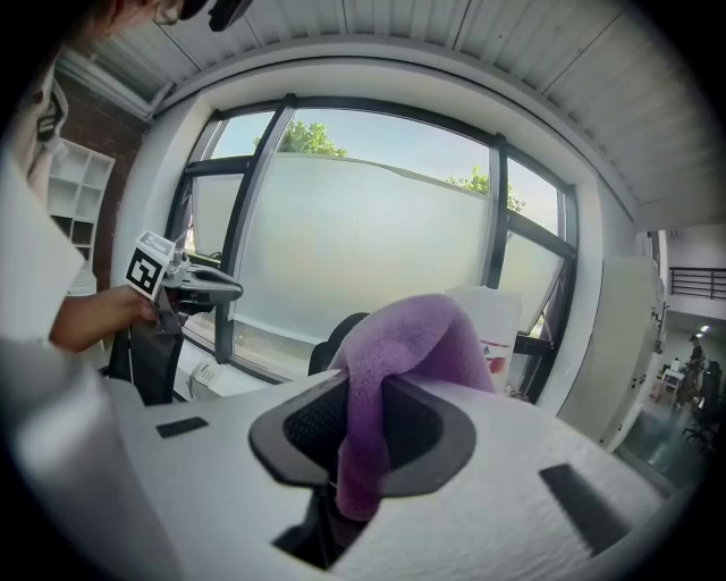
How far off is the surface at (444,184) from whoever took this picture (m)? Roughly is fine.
Approx. 1.01 m
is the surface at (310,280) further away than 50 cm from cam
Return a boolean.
True
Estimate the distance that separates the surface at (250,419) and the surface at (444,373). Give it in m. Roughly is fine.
Approx. 0.11 m
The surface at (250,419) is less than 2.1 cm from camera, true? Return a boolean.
False
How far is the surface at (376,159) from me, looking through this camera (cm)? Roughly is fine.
Approx. 104 cm
